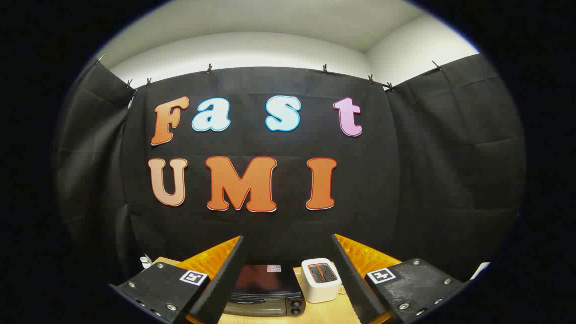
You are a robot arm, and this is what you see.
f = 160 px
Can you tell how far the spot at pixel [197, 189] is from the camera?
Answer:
72.5 cm.
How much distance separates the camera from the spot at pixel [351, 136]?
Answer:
88.1 cm.
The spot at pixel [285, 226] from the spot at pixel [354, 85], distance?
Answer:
111.9 cm.
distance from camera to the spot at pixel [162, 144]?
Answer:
74.1 cm.
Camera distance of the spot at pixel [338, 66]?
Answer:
104.4 cm.
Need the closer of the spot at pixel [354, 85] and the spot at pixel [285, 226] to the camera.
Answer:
The spot at pixel [285, 226].
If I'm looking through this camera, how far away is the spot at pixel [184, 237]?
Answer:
68.0 cm.
